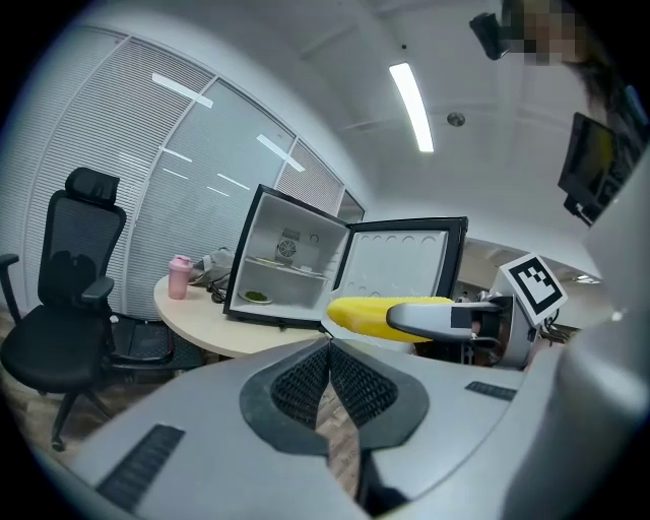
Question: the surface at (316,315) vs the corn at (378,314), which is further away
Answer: surface at (316,315)

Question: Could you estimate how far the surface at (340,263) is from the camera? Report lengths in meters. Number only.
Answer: 0.612

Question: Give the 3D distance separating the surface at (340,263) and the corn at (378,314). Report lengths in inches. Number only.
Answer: 17.8

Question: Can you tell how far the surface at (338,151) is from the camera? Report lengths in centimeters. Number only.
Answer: 207.2

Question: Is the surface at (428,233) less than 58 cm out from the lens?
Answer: yes

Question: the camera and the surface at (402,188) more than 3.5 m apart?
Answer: no

